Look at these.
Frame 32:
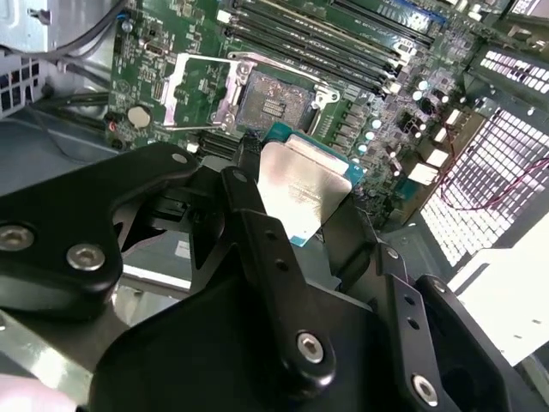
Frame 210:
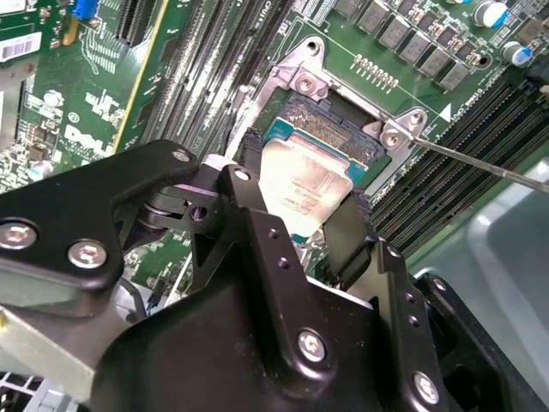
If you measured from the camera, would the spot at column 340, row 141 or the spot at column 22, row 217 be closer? Going with the spot at column 22, row 217.
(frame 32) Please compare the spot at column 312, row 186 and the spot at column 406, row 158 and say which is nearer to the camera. Should be the spot at column 312, row 186.
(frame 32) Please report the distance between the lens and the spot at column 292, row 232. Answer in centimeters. The depth is 16.3cm.
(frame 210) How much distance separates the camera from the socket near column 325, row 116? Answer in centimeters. The camera is 15.2cm from the socket near column 325, row 116.
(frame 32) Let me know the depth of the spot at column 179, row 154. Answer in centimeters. The camera is 10.6cm from the spot at column 179, row 154.
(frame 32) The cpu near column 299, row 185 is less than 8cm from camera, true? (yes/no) no
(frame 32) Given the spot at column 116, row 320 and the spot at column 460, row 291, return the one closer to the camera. The spot at column 116, row 320 is nearer.
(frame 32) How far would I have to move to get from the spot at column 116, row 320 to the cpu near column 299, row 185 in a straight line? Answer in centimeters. Roughly 9.8cm.
